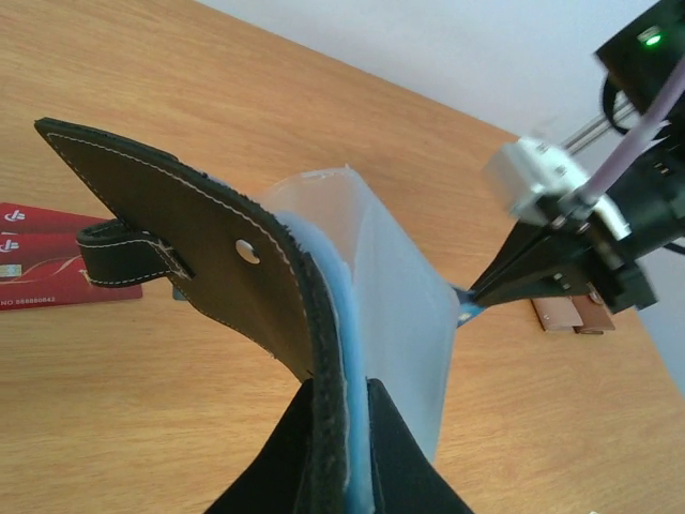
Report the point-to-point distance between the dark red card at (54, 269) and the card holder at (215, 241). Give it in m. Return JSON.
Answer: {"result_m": 0.228}
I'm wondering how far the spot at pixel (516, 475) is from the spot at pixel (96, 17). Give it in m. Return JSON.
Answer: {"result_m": 0.604}
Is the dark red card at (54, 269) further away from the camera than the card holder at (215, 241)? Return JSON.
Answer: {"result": true}
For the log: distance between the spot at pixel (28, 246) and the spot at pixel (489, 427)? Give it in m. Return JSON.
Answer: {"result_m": 0.418}
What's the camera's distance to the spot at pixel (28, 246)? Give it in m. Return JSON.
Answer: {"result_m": 0.275}
